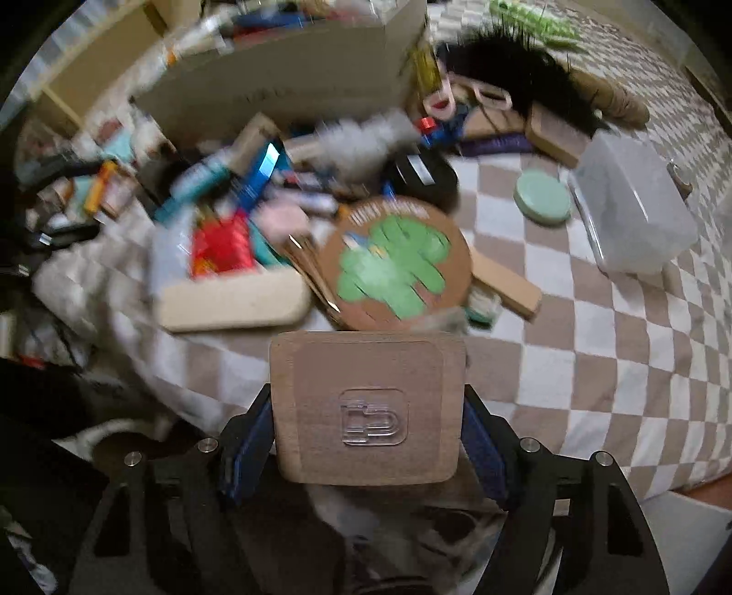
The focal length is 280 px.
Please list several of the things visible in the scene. Scissors, a translucent white container, a pale green round item, a cream oblong case, a box
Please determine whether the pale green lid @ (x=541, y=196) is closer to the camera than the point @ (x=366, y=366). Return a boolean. false
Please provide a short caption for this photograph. A gripper holds a flat, pinkish-brown object before a cluttered surface of assorted small items.
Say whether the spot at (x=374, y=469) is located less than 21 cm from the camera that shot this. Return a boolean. true
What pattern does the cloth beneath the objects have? A checked pattern
